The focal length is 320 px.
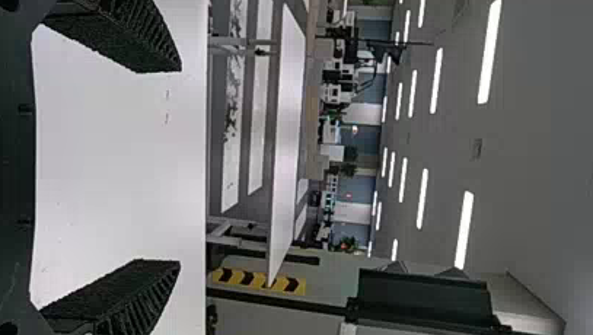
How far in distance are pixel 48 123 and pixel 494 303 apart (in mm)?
2994

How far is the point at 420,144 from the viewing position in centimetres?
728.9

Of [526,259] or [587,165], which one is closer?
[587,165]

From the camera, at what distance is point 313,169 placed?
7.119 meters

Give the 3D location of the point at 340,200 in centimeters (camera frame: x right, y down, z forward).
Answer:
(176.4, 132.6, 1277.1)

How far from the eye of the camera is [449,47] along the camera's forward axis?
575.4cm

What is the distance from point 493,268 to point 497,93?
199.6cm

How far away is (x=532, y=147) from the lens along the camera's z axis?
285.2 centimetres

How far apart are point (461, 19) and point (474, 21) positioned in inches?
27.02

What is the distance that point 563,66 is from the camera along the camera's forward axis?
8.348ft

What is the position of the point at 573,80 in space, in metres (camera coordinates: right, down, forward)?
(2.156, -0.677, 2.410)

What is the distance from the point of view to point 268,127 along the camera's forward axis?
4072mm

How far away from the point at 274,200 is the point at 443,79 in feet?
18.914

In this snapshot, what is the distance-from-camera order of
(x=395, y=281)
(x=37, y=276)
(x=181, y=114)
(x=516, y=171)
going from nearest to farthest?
1. (x=37, y=276)
2. (x=181, y=114)
3. (x=395, y=281)
4. (x=516, y=171)

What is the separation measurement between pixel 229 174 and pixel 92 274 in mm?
2526

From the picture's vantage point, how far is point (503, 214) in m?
3.253

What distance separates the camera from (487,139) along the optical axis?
3829mm

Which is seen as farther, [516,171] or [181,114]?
[516,171]

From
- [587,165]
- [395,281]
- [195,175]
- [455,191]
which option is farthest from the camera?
[455,191]

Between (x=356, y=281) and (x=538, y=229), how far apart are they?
1619 mm

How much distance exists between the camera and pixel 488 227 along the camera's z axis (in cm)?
353.3

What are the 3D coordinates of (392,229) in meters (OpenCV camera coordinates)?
(2.890, 1.865, 9.467)

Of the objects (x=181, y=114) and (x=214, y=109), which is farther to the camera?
(x=214, y=109)
